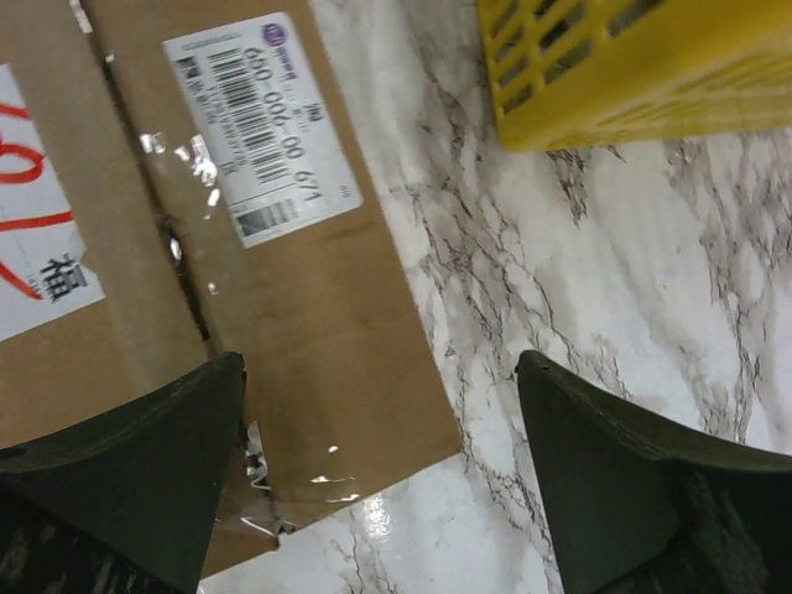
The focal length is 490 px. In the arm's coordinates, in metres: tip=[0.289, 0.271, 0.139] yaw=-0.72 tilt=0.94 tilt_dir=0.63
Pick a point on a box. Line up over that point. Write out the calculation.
Box: pixel (348, 402)
Spot straight below the gripper: (359, 356)
Gap right in the picture ~ -0.005 m
Gap up in the picture ~ -0.016 m
Picture right, in the arm's axes = (cos(yaw), sin(yaw)) = (cos(-0.72), sin(-0.72)) = (0.752, -0.659)
Picture up, in the arm's axes = (-sin(yaw), cos(yaw)) = (0.659, 0.752)
Move = gap right * picture right + gap up * picture up = -0.005 * (0.752, -0.659) + (-0.016) * (0.659, 0.752) = (-0.014, -0.009) m
Goal = tip + move = (0.289, 0.271) + (-0.014, -0.009) = (0.275, 0.262) m
Distance to move = sqrt((-0.014)**2 + (-0.009)**2) = 0.017 m
Lined up already (within 0.02 m)? 0.017 < 0.02, so yes
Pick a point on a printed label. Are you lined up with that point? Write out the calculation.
Printed label: pixel (243, 73)
Spot straight below the gripper: (359, 356)
Gap right in the picture ~ -0.042 m
Gap up in the picture ~ 0.101 m
Picture right, in the arm's axes = (cos(yaw), sin(yaw)) = (cos(-0.72), sin(-0.72)) = (0.752, -0.659)
Picture up, in the arm's axes = (-sin(yaw), cos(yaw)) = (0.659, 0.752)
Move = gap right * picture right + gap up * picture up = -0.042 * (0.752, -0.659) + 0.101 * (0.659, 0.752) = (0.035, 0.104) m
Goal = tip + move = (0.289, 0.271) + (0.035, 0.104) = (0.324, 0.375) m
Distance to move = sqrt(0.035**2 + 0.104**2) = 0.110 m
Lined up (within 0.02 m)? 0.110 >= 0.02, so no
